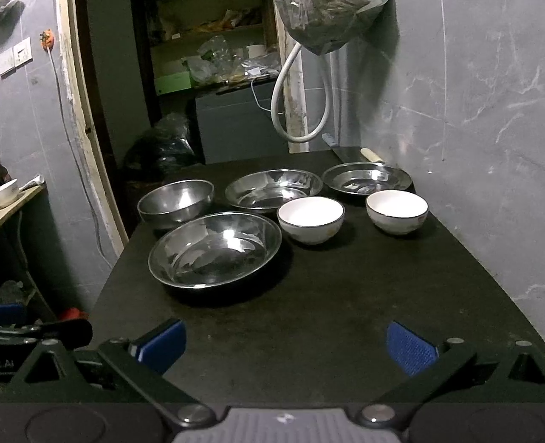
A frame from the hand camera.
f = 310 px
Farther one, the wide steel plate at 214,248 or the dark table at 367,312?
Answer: wide steel plate
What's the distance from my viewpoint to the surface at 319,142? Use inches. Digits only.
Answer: 39.0
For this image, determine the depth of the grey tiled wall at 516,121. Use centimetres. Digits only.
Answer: 23.5
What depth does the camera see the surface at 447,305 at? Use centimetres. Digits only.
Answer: 27.4
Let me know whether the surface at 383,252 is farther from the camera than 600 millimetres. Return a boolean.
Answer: False
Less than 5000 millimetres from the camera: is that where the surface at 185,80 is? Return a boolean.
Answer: True
